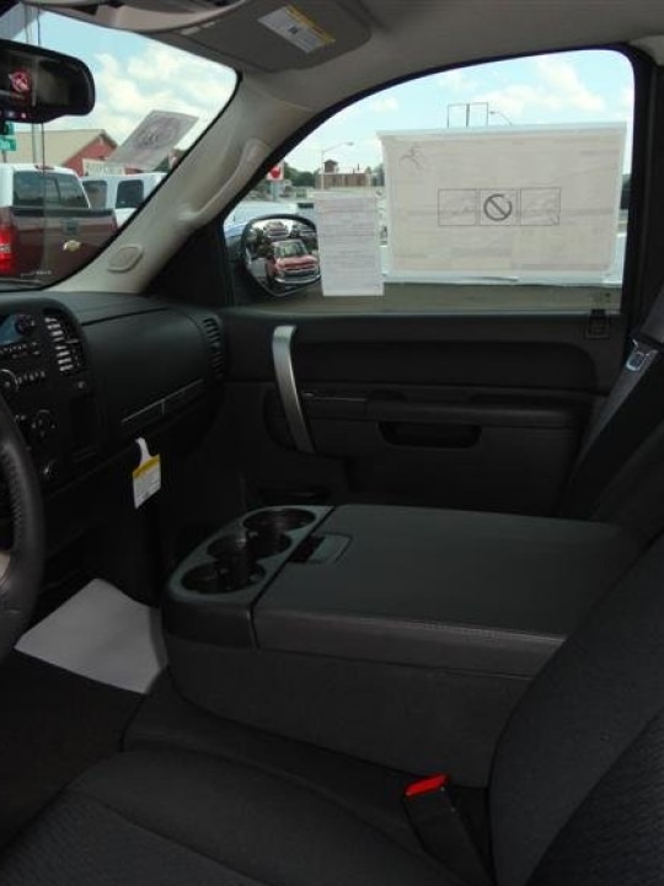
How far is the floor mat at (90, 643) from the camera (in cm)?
232.0
